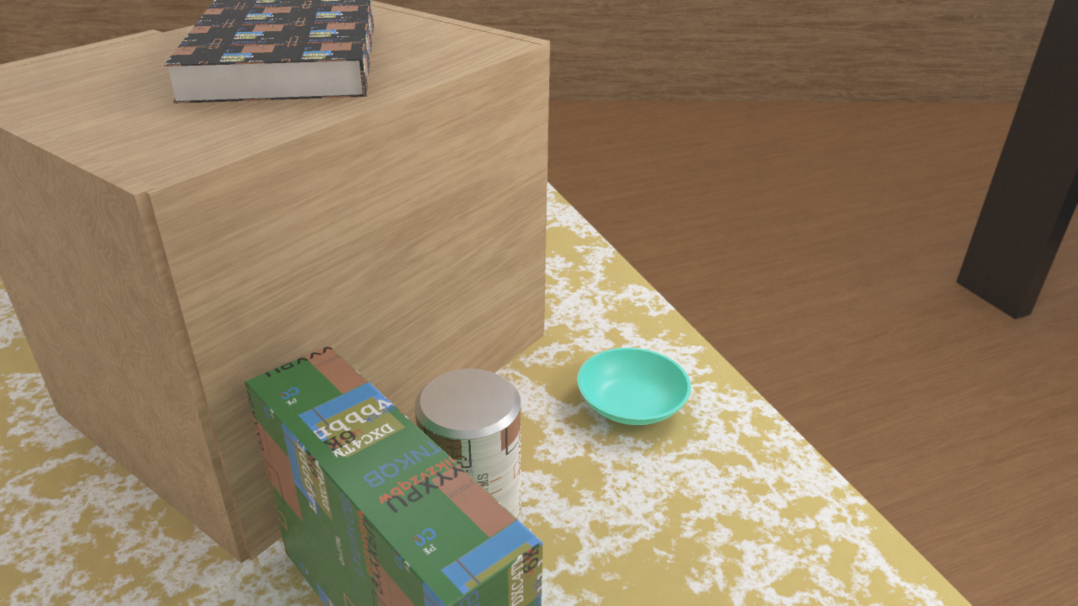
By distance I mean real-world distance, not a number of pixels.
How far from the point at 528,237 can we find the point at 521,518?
0.25 metres

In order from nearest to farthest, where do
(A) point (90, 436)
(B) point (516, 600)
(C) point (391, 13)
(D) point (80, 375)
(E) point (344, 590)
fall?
(B) point (516, 600), (E) point (344, 590), (D) point (80, 375), (A) point (90, 436), (C) point (391, 13)

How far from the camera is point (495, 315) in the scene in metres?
0.73

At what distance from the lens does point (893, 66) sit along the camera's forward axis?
359.5cm

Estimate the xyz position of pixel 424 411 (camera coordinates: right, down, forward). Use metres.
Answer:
(-0.078, 0.074, 0.554)

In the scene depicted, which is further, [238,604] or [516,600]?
[238,604]

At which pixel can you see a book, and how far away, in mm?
[274,51], 545 mm

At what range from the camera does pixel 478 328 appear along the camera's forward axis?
717 millimetres

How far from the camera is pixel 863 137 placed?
3.33 meters

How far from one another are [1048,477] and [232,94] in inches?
72.58

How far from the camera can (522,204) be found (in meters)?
0.70

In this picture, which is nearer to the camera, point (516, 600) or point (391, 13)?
point (516, 600)

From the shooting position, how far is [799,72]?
360.2 centimetres

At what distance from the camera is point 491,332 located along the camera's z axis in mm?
736

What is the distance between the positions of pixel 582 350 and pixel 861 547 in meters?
0.31

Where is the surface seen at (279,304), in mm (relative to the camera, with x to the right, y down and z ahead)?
(-166, 1, 520)

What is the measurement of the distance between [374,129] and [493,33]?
0.639ft

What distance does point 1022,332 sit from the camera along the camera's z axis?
219.0 cm
